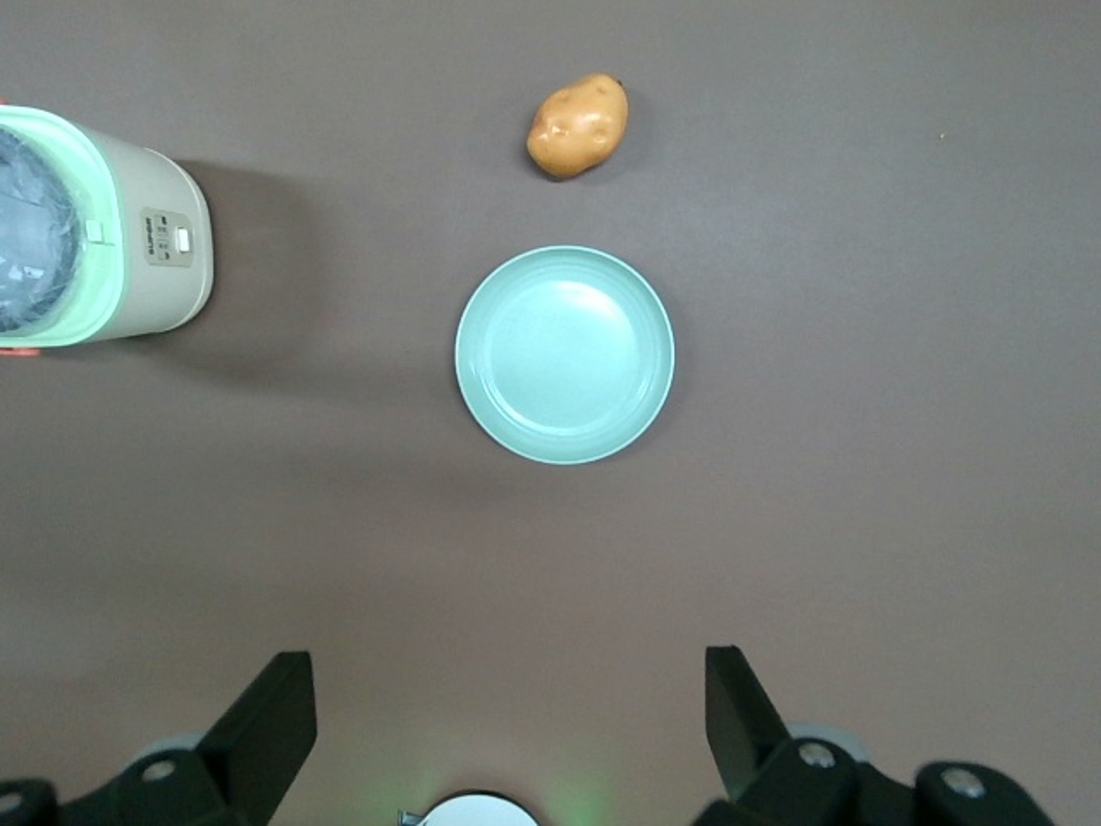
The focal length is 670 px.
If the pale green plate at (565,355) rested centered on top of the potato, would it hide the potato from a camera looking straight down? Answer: yes
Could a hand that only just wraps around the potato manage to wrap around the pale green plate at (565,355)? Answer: no
